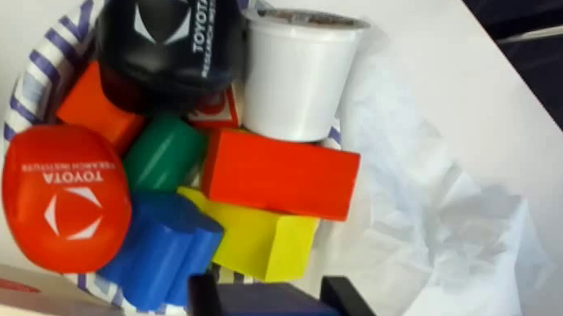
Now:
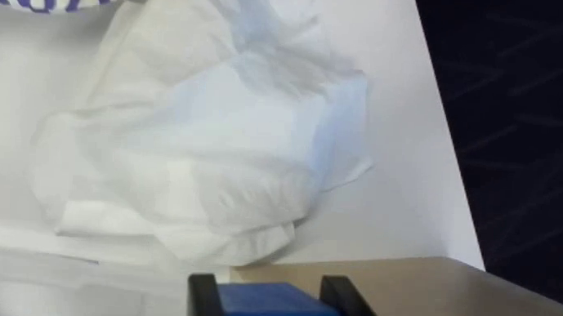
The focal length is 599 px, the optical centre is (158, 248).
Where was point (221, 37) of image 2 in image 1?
[412, 266]
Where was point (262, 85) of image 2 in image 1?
[462, 285]
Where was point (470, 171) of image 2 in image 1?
hidden
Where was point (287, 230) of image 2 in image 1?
out of view
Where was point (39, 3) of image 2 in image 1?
hidden
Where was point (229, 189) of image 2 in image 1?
out of view
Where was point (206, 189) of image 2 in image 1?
out of view
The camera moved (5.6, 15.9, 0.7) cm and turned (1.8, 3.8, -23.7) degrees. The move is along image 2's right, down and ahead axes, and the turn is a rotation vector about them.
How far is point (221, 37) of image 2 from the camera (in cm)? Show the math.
In image 1: (412, 266)
Lens distortion: small
With the camera's turn undone = (412, 266) rotated by (-1.8, -3.8, 23.7) degrees = (337, 374)
Disparity in y = 374 − 37 = 337 px
Pixels from centre = 374 − 248 = 126 px
Depth = (focal length × move down − pixels from centre × move ahead) / disparity = (599 × 15.9 − 126 × 0.7) / 337 = (9524.1 − 88.2) / 337 = 9435.9 / 337 = 28.0 cm
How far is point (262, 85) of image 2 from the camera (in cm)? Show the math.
In image 1: (462, 285)
Lens distortion: small
With the camera's turn undone = (462, 285) rotated by (-1.8, -3.8, 23.7) degrees = (373, 411)
Disparity in y = 411 − 85 = 326 px
Pixels from centre = 411 − 248 = 163 px
Depth = (focal length × move down − pixels from centre × move ahead) / disparity = (599 × 15.9 − 163 × 0.7) / 326 = (9524.1 − 114.1) / 326 = 9410 / 326 = 28.9 cm
